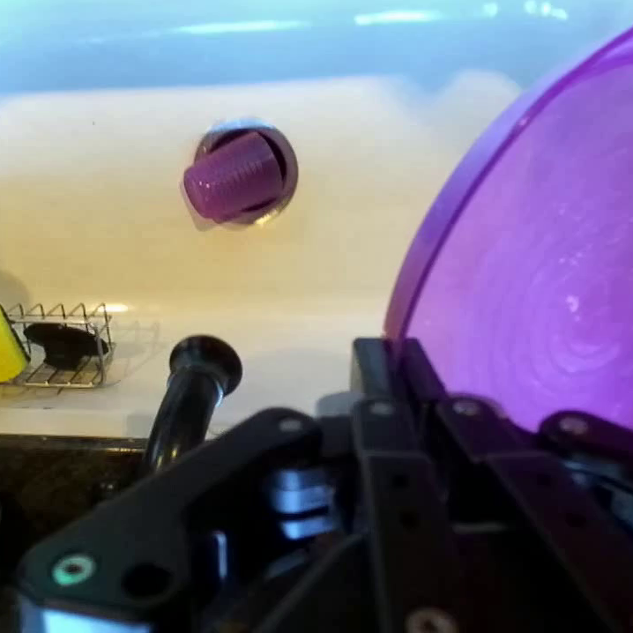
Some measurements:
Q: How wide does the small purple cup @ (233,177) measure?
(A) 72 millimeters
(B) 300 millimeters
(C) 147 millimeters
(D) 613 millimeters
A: A
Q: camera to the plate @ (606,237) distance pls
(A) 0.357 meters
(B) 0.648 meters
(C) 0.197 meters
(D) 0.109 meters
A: C
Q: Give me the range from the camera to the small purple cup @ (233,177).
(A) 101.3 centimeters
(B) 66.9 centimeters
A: B
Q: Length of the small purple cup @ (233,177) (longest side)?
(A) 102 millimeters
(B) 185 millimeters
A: A
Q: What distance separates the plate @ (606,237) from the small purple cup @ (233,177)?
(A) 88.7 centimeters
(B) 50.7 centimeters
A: B
